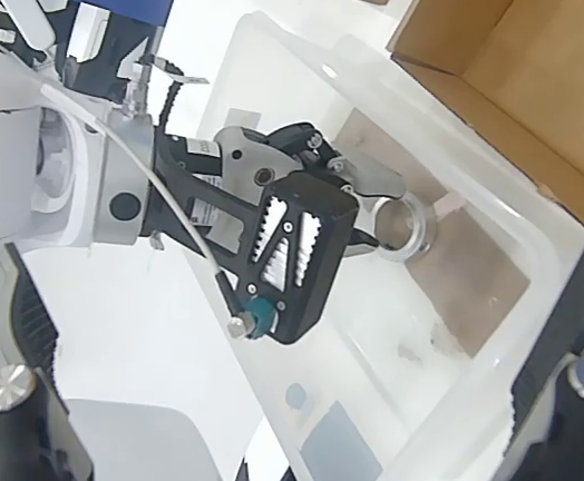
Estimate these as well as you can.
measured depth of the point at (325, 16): 0.460 metres
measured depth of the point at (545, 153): 0.284 metres
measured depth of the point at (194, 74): 0.647 metres
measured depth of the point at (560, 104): 0.292 metres
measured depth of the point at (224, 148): 0.292 metres
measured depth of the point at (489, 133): 0.268 metres
